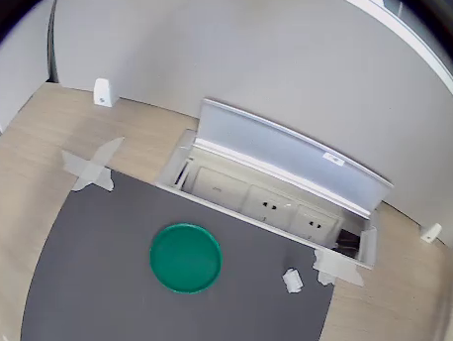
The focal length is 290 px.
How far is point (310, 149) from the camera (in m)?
0.36
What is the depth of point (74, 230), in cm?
32.2
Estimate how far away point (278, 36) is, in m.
0.24
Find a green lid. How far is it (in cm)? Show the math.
Pixel: (186, 256)
Opposite edges: (150, 258), (222, 258)
Size in pixels = 222 - 150 = 72 px
Actual size ≈ 8.6 cm
Depth = focal length * actual size / size in pixels = 290 * 8.6 / 72 = 34.6 cm
